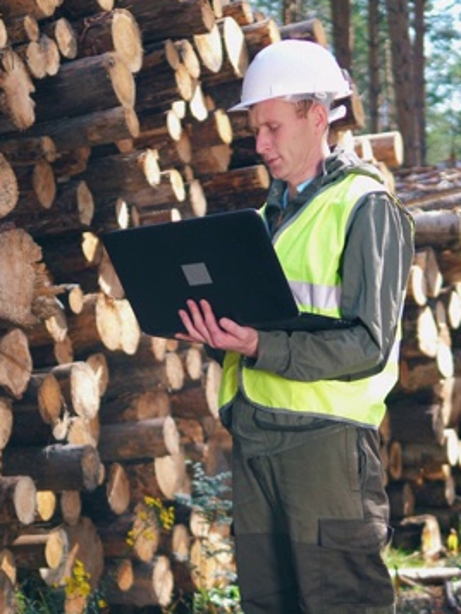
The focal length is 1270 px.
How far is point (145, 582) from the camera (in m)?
5.949
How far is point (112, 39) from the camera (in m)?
5.766
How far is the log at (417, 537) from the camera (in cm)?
731.2
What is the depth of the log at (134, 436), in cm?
591.8
